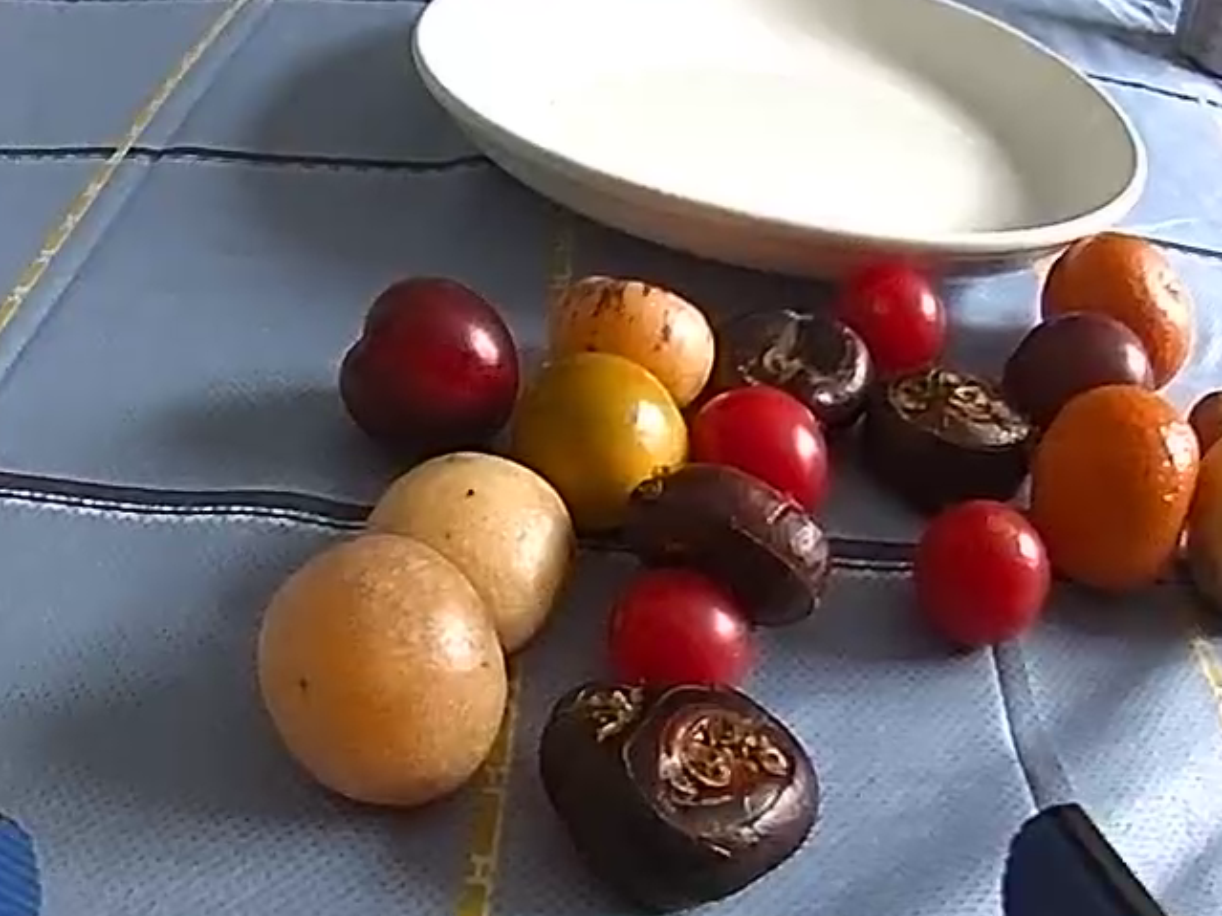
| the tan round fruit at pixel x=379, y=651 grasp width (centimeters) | 4 |
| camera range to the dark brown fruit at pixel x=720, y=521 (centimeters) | 22 |
